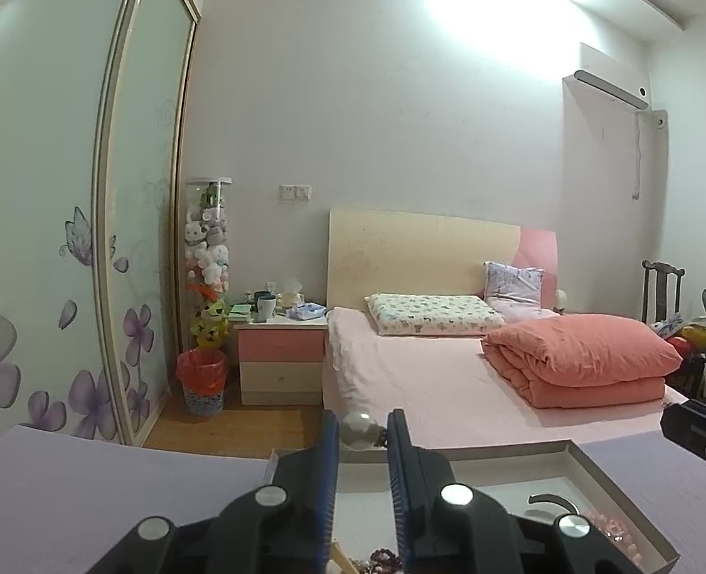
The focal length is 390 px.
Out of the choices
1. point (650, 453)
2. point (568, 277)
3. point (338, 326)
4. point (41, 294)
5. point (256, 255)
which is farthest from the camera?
point (568, 277)

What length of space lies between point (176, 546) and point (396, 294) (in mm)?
2145

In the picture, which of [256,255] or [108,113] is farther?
[256,255]

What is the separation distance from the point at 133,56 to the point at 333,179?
127.8 cm

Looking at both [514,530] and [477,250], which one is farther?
[477,250]

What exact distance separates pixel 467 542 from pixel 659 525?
1.239ft

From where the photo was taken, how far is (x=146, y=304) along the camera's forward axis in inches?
64.72

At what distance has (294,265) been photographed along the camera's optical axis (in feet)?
7.151

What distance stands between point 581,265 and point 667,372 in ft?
4.811

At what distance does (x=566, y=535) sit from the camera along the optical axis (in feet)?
0.183

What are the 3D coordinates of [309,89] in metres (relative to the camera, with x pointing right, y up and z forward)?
(-0.253, 1.151, 2.024)

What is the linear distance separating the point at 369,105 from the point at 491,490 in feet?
7.098

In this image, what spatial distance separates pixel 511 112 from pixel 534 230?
794mm

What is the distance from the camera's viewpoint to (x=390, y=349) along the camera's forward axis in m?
1.593

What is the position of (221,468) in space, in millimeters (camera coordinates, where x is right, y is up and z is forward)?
(-137, -182, 345)

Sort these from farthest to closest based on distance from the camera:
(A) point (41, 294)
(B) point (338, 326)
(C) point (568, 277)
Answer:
1. (C) point (568, 277)
2. (B) point (338, 326)
3. (A) point (41, 294)

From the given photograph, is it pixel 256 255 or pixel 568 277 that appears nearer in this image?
pixel 256 255

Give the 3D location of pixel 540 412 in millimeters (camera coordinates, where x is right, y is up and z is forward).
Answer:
(610, -398, 1101)

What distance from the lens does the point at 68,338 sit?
3.281 ft

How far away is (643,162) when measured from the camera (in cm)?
235.2

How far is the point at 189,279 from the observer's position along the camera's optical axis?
6.331 feet

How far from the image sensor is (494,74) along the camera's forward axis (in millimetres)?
2123

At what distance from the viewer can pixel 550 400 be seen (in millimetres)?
1114
